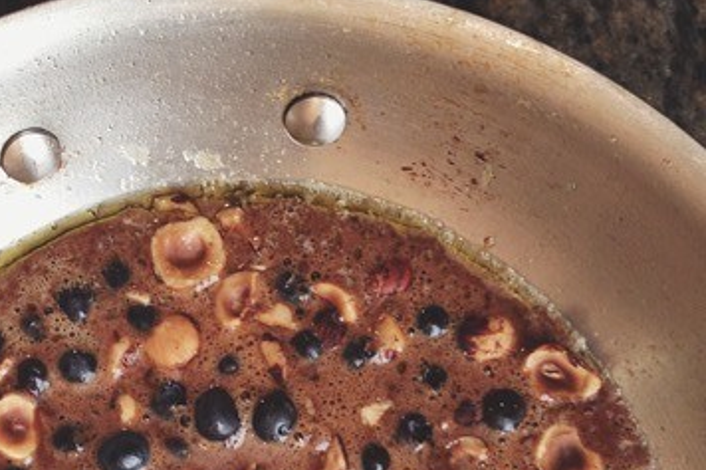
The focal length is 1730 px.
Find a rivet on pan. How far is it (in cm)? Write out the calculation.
Location: (30, 155)
Opposite edges: (0, 165), (60, 147)
Size in pixels = √((60 - 0)² + (165 - 147)²) = 63 px
True size ≈ 1.4 cm
Depth = focal length × true size / size in pixels = 1730 × 1.4 / 63 = 38.4 cm
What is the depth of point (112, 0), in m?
0.359
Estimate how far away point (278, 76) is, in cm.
37.8
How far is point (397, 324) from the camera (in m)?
0.386
